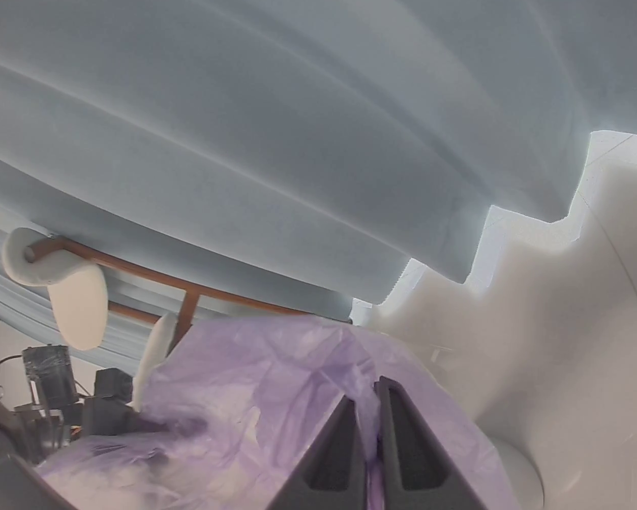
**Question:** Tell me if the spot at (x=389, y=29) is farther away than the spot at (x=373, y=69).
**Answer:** no

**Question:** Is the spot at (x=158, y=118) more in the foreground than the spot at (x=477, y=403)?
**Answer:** yes

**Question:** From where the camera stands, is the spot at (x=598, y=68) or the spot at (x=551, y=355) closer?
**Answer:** the spot at (x=598, y=68)

